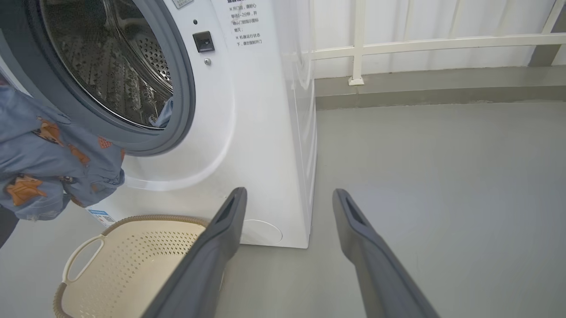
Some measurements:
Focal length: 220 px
Determine the distance from point 386,100 to the white railing near 397,43.
A: 0.427 m B: 0.775 m C: 0.235 m D: 1.408 m
C

Determine the distance from point 446,86 to point 450,108.
A: 0.090 m B: 0.060 m
A

Determine the distance from point 155,81 to point 439,236.
A: 0.816 m B: 0.348 m C: 0.533 m D: 0.227 m
A

